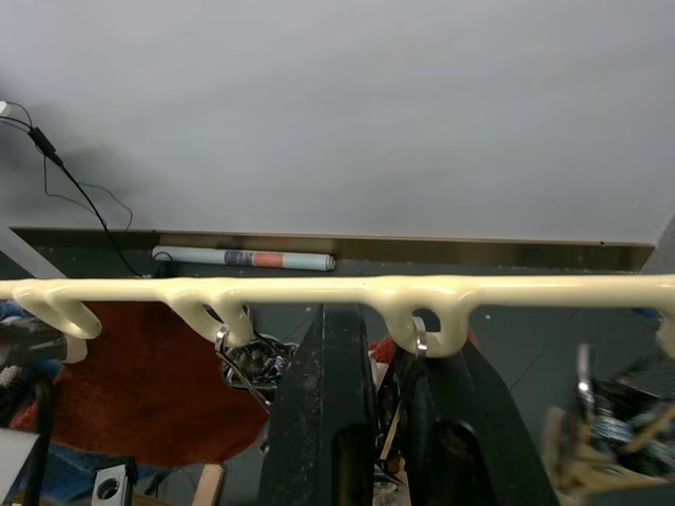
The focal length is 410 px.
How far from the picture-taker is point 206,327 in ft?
0.294

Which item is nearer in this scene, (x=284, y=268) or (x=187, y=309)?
(x=187, y=309)

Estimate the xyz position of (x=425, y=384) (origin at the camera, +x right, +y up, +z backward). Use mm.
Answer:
(16, -22, -71)

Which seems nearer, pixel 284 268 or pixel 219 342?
pixel 219 342

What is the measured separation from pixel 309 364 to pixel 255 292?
0.060 ft

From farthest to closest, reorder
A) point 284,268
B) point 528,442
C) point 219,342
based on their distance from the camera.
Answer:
point 284,268, point 219,342, point 528,442

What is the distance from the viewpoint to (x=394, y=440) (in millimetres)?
81

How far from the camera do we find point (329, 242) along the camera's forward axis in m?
1.042

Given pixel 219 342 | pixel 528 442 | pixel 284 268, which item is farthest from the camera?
pixel 284 268

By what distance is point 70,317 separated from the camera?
9.9 cm

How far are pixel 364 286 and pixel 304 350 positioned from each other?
16 mm

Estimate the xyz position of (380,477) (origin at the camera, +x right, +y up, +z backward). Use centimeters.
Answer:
(0.9, -4.4, -8.1)

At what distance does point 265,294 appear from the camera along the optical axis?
8.0 cm

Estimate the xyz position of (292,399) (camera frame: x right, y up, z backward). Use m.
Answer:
(-0.007, -0.023, -0.066)

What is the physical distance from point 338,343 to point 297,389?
0.46 inches

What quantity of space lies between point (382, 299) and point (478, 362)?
0.84 inches

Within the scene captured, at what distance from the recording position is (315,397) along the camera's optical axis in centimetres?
6.5

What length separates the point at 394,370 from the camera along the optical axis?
8.6 centimetres

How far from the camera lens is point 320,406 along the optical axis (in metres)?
0.064

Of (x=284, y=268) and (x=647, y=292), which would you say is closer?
(x=647, y=292)

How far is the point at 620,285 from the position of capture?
65 millimetres

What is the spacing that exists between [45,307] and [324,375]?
0.073 metres
